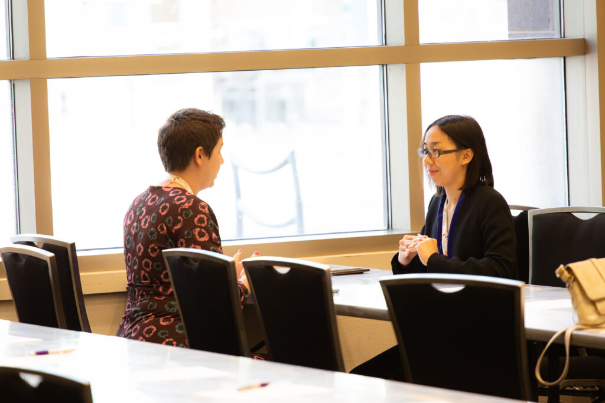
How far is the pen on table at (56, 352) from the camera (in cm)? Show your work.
Edges: (31, 353), (75, 350)
Real size parallel to the image plane: about 12.0 cm
Apparent size = sqrt((75 - 31)^2 + (353 - 350)^2) = 44 px
Focal length: about 1780 px
Depth = focal length * real size / apparent size = 1780 * 12.0 / 44 = 485.5 cm
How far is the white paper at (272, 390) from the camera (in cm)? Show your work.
Edges: (199, 395), (330, 390)
Real size parallel to the image plane: about 33.2 cm
Apparent size = sqrt((330 - 199)^2 + (395 - 390)^2) = 131 px
Depth = focal length * real size / apparent size = 1780 * 33.2 / 131 = 451.1 cm
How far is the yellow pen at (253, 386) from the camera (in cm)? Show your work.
Edges: (237, 389), (269, 383)
Real size parallel to the image plane: about 8.5 cm
Apparent size = sqrt((269 - 237)^2 + (389 - 383)^2) = 33 px
Depth = focal length * real size / apparent size = 1780 * 8.5 / 33 = 458.5 cm
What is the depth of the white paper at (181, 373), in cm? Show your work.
Edges: (132, 377), (224, 371)
Real size parallel to the image plane: about 24.2 cm
Apparent size = sqrt((224 - 132)^2 + (377 - 371)^2) = 92 px
Depth = focal length * real size / apparent size = 1780 * 24.2 / 92 = 468.2 cm
